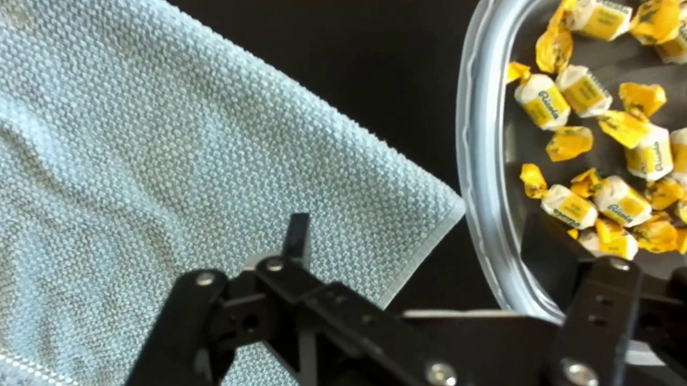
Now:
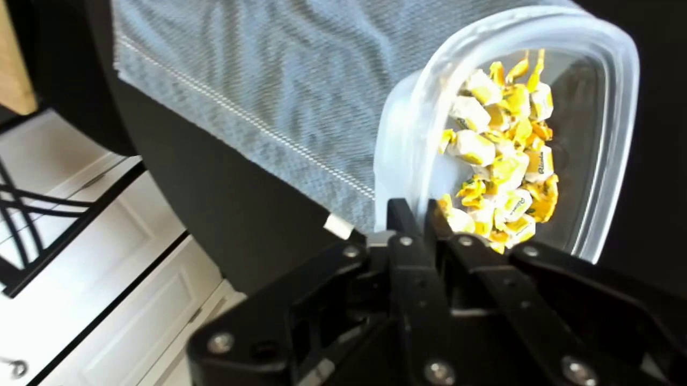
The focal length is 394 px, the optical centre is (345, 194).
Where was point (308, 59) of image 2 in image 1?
[56, 246]
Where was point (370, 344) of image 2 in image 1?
on the gripper
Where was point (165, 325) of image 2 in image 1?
out of view
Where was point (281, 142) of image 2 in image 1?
[28, 372]
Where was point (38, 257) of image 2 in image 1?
out of view
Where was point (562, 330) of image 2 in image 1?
on the gripper
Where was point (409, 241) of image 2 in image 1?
moved
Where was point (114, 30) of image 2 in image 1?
out of view
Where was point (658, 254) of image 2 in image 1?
out of view
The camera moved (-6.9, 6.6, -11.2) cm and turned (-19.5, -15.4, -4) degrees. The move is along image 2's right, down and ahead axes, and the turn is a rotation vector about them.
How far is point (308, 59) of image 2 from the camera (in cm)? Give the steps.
In image 1: (56, 246)
Lens distortion: small
With the camera's turn undone = (56, 246) rotated by (19.5, 15.4, 4) degrees = (193, 97)
Shift in x = 193 - 308 = -115 px
Pixels from centre = 193 - 345 = -152 px
Depth = (focal length · move right - pixels from centre · move ahead) / shift = (394 · (-6.9) - (-152) · (-11.2)) / (-115) = (-2718.6 - 1702.4) / (-115) = -4421 / (-115) = 38.4 cm
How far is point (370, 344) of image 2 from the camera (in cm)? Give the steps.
In image 1: it moves with the camera, so can't triangulate
Depth ≈ 9.1 cm
